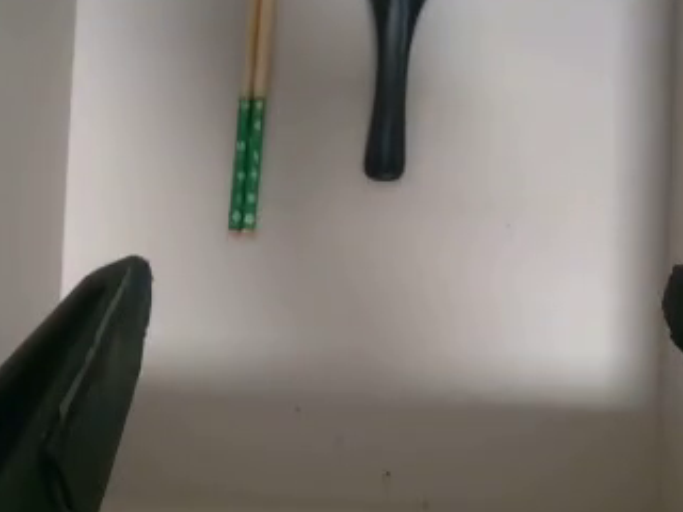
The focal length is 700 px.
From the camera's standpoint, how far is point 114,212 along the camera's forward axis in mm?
389

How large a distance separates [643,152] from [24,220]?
0.32 metres

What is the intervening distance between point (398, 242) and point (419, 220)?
1.6cm

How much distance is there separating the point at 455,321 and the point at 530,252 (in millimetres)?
55

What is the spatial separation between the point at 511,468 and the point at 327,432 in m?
0.10

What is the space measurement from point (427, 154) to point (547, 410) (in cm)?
15.3

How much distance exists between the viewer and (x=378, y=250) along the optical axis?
385 millimetres

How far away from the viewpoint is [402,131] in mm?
375

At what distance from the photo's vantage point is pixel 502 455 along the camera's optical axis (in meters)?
0.37

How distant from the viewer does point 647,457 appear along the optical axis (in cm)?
35.5

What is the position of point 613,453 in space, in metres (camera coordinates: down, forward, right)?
(0.104, 0.360, 0.144)

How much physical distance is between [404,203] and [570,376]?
130mm

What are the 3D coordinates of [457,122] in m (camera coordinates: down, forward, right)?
(-0.072, 0.386, 0.064)

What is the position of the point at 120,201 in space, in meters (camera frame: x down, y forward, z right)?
(-0.029, 0.390, -0.121)

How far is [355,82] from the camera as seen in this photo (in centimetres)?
39.1

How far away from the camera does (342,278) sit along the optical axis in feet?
1.26

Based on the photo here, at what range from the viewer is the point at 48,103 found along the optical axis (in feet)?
1.21

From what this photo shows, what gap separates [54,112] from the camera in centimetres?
37.3
